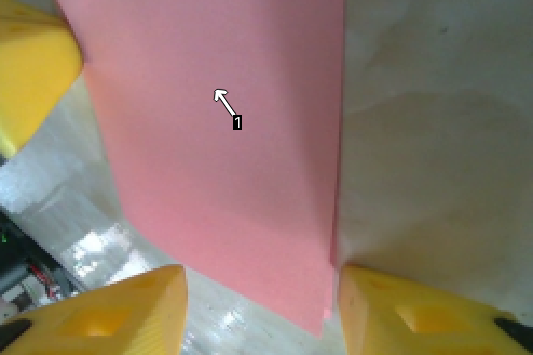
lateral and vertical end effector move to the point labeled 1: 1.1 cm to the left, 4.7 cm up.
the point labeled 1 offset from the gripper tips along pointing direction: 1.5 cm.
